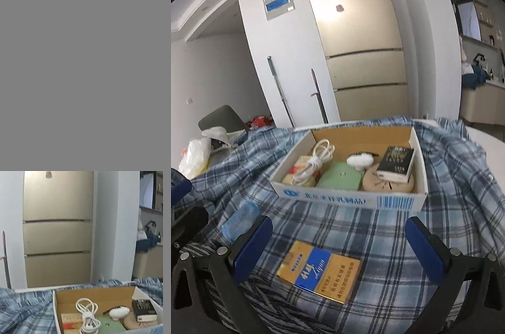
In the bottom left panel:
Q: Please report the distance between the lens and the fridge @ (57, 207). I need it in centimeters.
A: 110.8cm
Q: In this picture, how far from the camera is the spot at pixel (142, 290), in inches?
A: 17.9in
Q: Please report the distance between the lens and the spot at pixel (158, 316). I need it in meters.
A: 0.315m
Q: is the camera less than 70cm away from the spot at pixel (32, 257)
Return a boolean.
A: False
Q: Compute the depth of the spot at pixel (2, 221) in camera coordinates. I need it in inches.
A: 56.6in
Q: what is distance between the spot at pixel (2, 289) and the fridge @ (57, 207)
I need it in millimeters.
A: 810mm
